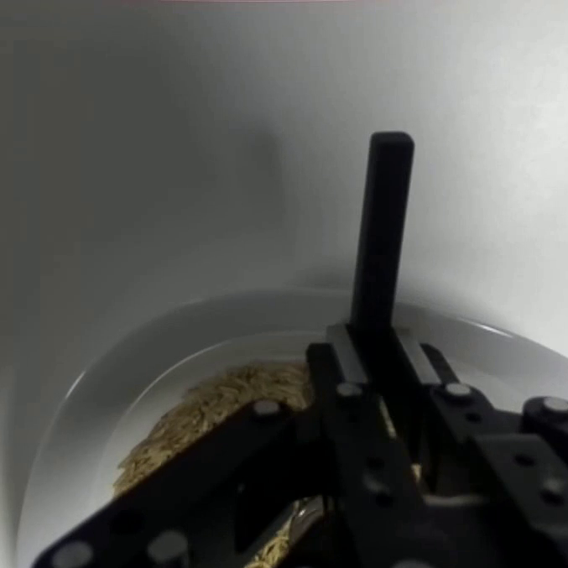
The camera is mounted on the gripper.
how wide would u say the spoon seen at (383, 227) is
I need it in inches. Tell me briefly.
About 0.4 in, judging by the image.
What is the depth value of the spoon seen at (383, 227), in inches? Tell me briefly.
Estimated at 6.2 in.
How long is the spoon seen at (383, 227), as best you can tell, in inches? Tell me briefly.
Somewhere around 2.1 in.
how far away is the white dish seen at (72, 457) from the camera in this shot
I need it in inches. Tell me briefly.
Approximately 8.5 in.
